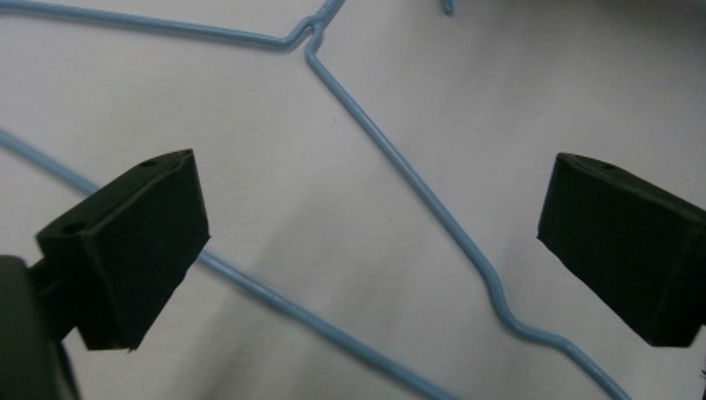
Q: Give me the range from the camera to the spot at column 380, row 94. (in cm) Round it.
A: ~17 cm.
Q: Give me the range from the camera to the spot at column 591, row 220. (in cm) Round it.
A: ~8 cm.
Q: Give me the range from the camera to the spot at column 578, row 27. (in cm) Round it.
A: ~19 cm.
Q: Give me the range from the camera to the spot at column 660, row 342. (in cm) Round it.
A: ~7 cm.
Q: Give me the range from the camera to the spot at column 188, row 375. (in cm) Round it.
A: ~12 cm.
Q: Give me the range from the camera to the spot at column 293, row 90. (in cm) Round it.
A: ~16 cm.
